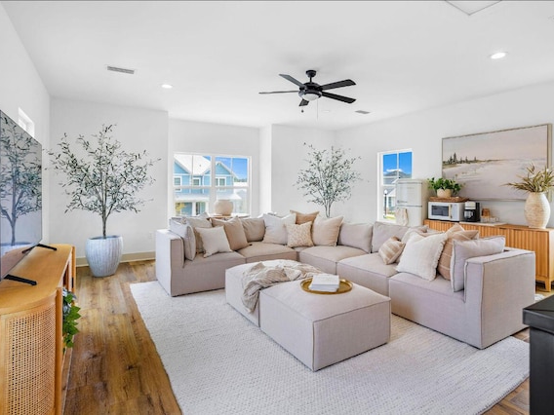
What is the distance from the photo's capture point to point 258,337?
109 inches

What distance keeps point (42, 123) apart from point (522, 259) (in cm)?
577

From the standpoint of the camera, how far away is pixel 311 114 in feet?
20.2

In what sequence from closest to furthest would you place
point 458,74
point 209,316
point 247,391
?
point 247,391, point 209,316, point 458,74

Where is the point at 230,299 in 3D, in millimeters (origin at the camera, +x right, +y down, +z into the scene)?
(-482, 966, 3479)

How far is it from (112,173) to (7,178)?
12.7 feet

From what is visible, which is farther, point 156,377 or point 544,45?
point 544,45

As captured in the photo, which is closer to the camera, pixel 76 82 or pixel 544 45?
pixel 544 45

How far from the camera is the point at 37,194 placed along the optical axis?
2750mm

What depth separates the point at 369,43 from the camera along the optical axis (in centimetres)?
317

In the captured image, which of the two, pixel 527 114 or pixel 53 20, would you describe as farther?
pixel 527 114

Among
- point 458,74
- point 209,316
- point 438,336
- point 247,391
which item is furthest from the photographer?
point 458,74

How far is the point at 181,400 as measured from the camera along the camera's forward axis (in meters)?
1.98

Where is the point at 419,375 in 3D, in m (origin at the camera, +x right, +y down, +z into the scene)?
(0.95, 1.12, 2.16)

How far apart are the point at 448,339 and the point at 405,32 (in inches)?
106

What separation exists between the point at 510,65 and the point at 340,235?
2.87 m

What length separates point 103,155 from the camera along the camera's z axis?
5594 millimetres

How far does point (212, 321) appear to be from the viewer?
3118 millimetres

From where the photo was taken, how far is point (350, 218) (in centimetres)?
747

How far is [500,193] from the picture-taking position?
4.72 meters

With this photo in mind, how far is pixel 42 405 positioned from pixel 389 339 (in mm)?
2258

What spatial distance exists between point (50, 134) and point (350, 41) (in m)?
4.69

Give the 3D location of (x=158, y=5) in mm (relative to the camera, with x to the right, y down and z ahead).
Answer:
(-916, -1570, 2597)
